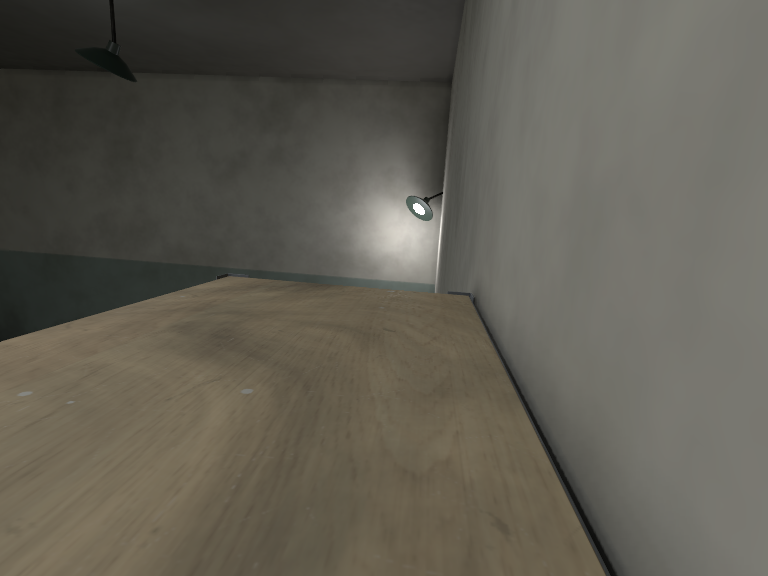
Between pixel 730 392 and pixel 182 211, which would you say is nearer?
pixel 730 392

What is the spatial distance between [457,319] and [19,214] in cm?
453.9

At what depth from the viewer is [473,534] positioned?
151 millimetres

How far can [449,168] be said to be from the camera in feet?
6.857

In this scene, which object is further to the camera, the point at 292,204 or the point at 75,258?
the point at 75,258

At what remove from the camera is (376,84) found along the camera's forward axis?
305.2cm

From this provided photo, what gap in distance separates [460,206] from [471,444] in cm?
92.5

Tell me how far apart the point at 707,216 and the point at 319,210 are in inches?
128.30

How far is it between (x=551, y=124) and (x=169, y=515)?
300mm

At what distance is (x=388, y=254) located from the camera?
3.255 m

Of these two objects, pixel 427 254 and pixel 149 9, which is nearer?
pixel 149 9

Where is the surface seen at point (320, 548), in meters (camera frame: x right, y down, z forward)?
(-0.022, 0.090, 0.140)

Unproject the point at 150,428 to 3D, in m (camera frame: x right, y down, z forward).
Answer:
(-0.119, 0.071, 0.208)

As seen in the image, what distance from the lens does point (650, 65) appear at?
5.91 inches

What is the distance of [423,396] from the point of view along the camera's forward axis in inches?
10.44

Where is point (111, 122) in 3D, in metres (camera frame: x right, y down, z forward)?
(-2.222, -1.350, 3.328)

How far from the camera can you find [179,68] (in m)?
3.070

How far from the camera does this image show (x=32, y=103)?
3376mm

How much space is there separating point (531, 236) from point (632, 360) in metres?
0.172

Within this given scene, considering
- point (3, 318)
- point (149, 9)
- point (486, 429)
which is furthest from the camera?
point (3, 318)

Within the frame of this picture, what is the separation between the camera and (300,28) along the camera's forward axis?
2263 mm

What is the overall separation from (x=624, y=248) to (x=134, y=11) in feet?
9.455

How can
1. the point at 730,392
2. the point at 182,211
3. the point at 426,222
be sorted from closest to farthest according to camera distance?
the point at 730,392 < the point at 426,222 < the point at 182,211
